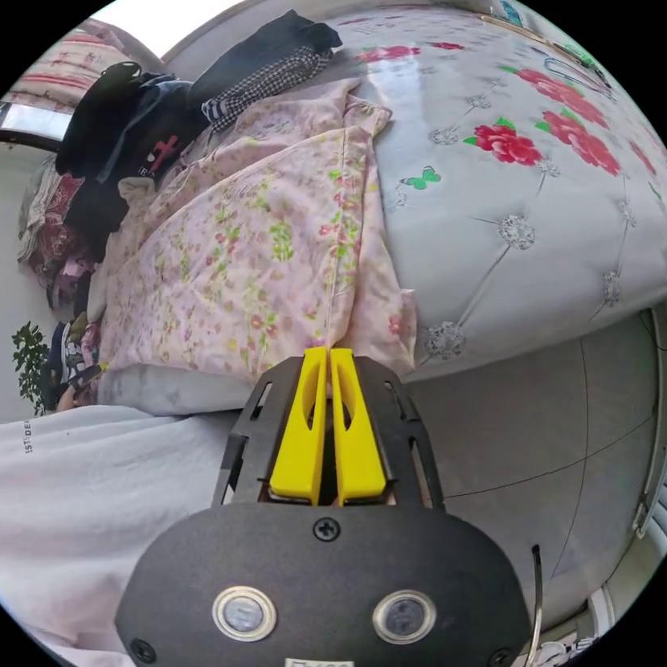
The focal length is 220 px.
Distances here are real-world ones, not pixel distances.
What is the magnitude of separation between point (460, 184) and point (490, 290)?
0.118 metres

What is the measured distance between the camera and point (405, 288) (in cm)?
19.6

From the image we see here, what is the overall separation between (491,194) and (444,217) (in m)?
0.062

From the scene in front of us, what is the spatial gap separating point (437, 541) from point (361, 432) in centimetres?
4.3

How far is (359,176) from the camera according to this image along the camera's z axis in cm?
21.8

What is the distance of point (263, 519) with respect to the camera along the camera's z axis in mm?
41

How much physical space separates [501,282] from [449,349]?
0.076m

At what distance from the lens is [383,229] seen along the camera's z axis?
20.2 cm

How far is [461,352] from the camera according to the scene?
185mm

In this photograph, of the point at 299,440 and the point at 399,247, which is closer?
the point at 299,440

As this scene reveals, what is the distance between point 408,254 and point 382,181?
0.330 feet

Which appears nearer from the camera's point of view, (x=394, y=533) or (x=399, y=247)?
(x=394, y=533)

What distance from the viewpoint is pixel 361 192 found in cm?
21.5

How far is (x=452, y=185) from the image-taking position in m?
0.192

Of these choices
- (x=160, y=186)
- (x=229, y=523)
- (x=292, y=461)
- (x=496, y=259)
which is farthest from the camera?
(x=160, y=186)

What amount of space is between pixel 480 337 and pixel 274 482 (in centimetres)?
19.7

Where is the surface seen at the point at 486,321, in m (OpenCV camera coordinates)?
(0.133, -0.013, 0.173)

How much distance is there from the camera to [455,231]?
7.26 inches

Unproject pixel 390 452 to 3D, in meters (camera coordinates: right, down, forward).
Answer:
(0.019, 0.038, 0.066)

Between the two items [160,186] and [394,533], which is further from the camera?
[160,186]

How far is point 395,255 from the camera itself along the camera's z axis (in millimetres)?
204

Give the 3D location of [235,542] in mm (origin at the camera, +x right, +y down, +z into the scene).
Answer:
(-22, 48, 35)

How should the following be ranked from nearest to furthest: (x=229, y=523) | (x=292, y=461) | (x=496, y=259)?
(x=229, y=523), (x=292, y=461), (x=496, y=259)
